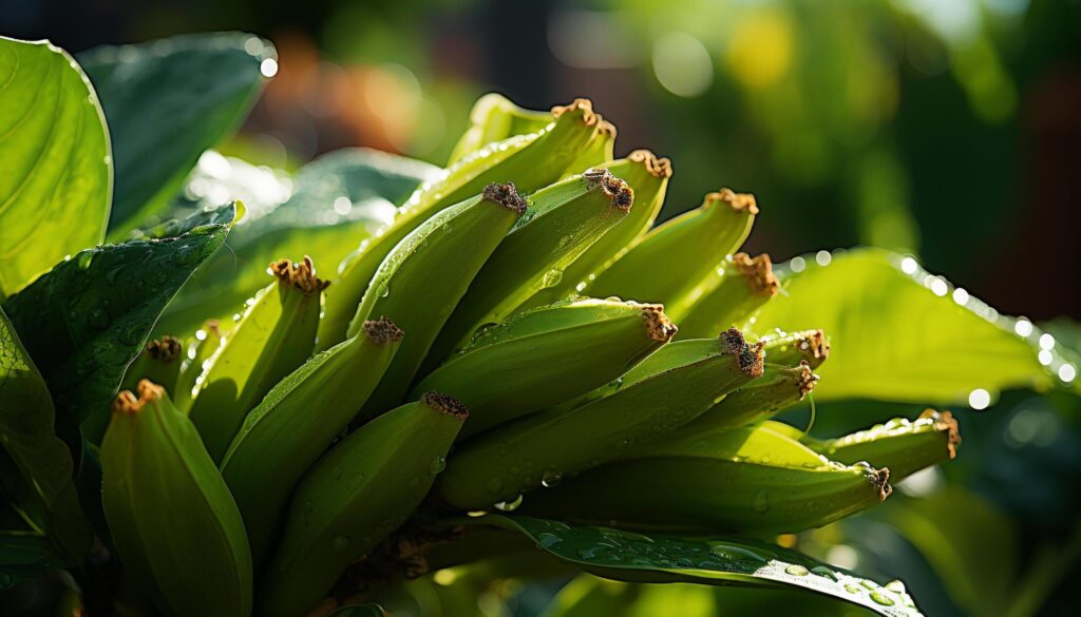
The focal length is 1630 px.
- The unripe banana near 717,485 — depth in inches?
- About 19.9 in from the camera.
